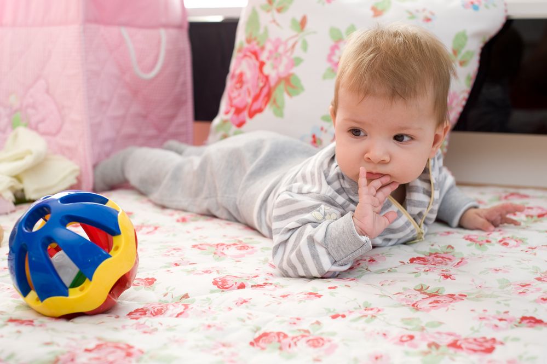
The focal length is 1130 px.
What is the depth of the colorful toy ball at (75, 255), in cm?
94.8
